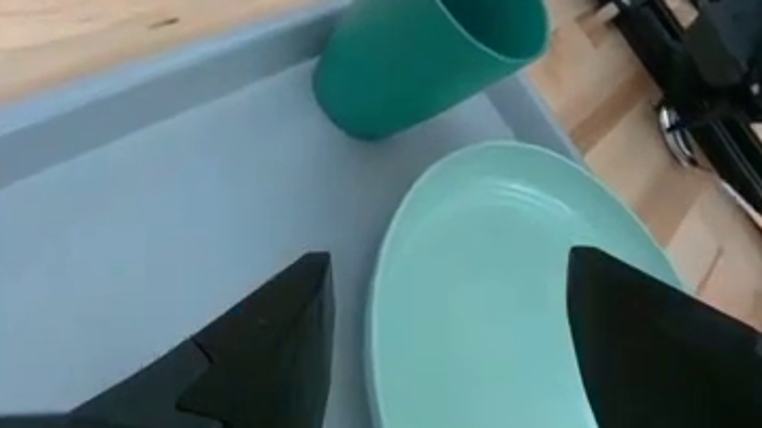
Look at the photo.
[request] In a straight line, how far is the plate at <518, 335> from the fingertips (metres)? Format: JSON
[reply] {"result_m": 0.268}
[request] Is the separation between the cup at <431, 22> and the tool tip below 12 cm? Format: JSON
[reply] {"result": false}
